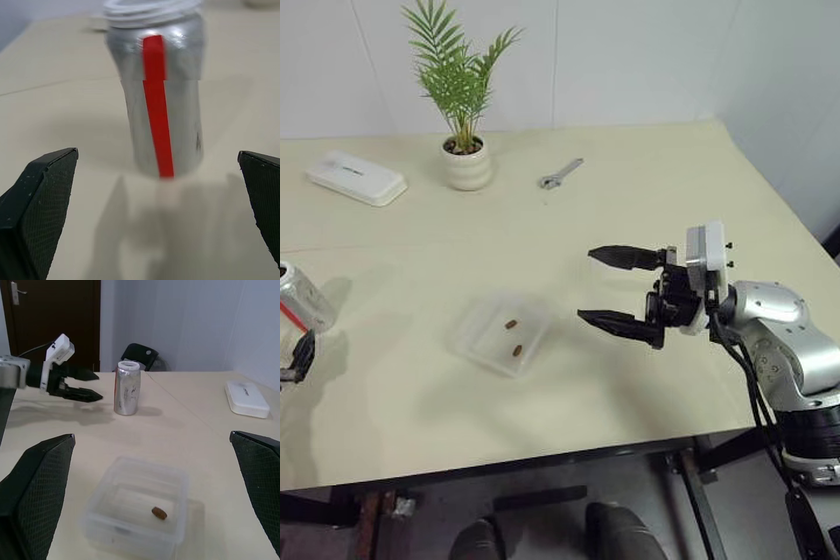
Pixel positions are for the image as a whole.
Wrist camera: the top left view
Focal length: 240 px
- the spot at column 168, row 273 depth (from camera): 12.8 cm.
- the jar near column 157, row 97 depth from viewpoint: 13.8 cm.
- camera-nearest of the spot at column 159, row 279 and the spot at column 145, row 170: The spot at column 159, row 279.
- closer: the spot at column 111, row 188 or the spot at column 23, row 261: The spot at column 23, row 261.
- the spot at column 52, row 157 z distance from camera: 8.4 cm.
